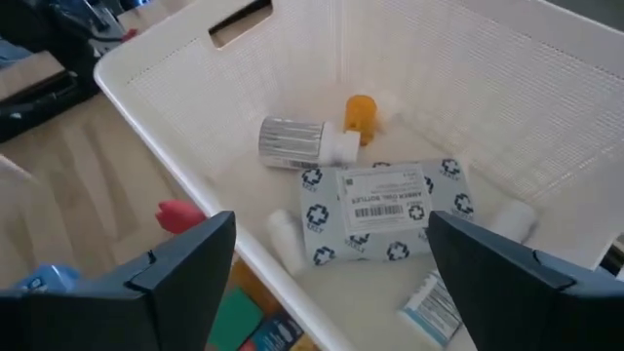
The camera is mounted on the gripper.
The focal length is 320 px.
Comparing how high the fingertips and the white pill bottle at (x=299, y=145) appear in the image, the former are lower.
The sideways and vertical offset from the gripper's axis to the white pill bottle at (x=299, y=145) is 2 centimeters to the left and 4 centimeters down.
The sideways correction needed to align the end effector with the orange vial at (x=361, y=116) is 5 centimeters to the right.
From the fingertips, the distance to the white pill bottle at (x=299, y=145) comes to 26 centimeters.
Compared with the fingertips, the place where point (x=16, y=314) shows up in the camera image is lower.
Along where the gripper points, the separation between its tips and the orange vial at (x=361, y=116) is 30 centimeters.
